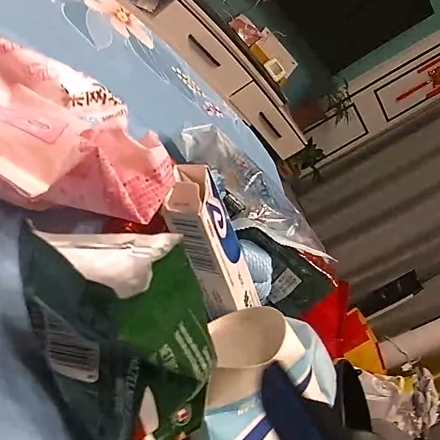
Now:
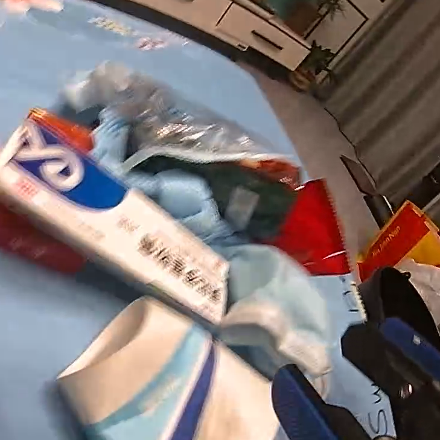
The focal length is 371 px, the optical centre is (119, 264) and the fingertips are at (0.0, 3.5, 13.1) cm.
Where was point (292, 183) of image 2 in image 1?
[332, 279]
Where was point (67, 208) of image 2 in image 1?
[222, 254]
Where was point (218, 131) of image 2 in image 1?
[292, 222]
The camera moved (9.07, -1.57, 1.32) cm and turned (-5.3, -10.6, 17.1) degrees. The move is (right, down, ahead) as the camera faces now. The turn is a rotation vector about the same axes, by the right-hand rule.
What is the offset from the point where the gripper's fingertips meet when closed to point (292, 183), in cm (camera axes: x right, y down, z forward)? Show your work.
Same point in image 1: (332, 279)
Lens distortion: too large to triangulate
Depth by eye ≈ 19.1 cm
Right of the camera ≈ 9.8 cm
Down from the camera ≈ -4.6 cm
Offset = (right, down, depth) - fingertips = (9.8, -4.6, 19.1) - (0.0, 3.5, 13.1) = (9.8, -8.1, 6.0) cm
Is that point where the fingertips would close? no
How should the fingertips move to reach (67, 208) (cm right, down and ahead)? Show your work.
Same point in image 1: (222, 254)
Lens distortion: small
With the camera's turn undone = (222, 254) rotated by (5.3, 10.6, -17.1) degrees = (288, 175)
Shift in x = 288 - 67 = 221 px
Pixels from centre = 288 - 119 = 169 px
Depth = (focal length · move right - pixels from centre · move ahead) / shift = (371 · 9.07 - 169 · 1.32) / 221 = (3364.97 - 223.08) / 221 = 3141.89 / 221 = 14.2 cm
Right of the camera = (x - centre x) · depth / focal length = (67 - 119) · 14.2 / 371 = -2.0 cm
Down from the camera = (y - centre y) · depth / focal length = (208 - 264) · 14.2 / 371 = -2.1 cm
Offset = (right, down, depth) - fingertips = (-2.0, -2.1, 14.2) - (0.0, 3.5, 13.1) = (-2.0, -5.6, 1.1) cm
Is that point where the fingertips would close? no
